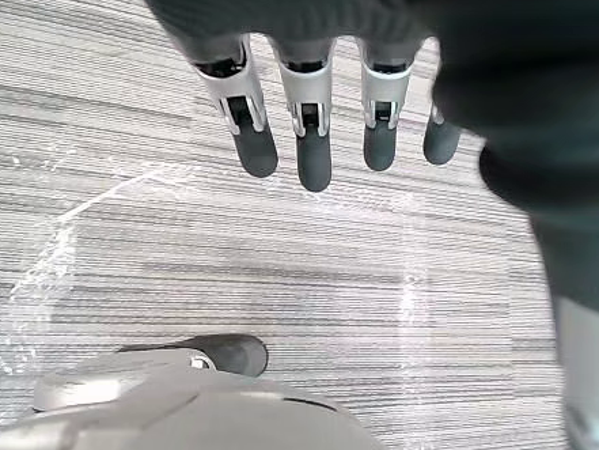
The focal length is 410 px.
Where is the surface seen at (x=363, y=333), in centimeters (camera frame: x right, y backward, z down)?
(9.0, -56.1, 15.3)

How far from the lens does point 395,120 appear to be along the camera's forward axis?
0.551 ft

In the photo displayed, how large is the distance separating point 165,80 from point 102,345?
32.9cm

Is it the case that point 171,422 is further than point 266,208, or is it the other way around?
point 266,208

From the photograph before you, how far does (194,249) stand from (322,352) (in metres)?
0.214

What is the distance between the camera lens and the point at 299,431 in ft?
0.392

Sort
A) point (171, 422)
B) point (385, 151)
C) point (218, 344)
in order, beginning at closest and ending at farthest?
point (171, 422), point (385, 151), point (218, 344)

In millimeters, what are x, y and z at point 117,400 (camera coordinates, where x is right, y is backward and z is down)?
(-66, -157, 64)

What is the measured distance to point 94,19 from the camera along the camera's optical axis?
0.538 metres

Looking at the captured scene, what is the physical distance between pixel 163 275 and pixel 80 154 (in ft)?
0.556

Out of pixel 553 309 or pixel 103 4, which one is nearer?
pixel 553 309

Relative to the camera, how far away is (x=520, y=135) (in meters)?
0.049

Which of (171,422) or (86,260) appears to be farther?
(86,260)

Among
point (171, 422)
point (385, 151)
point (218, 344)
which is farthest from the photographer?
point (218, 344)

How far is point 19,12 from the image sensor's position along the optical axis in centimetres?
51.9

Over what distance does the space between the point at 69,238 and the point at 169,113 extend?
18.8 centimetres

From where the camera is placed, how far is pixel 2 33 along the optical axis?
51.1 cm

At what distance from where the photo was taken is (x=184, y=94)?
1.803 feet

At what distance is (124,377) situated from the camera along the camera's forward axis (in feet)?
0.804

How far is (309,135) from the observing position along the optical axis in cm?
17.3

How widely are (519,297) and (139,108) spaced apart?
0.635 meters

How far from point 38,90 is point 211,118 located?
0.189m

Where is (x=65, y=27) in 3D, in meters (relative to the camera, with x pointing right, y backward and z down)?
(-0.275, -0.528, -0.234)
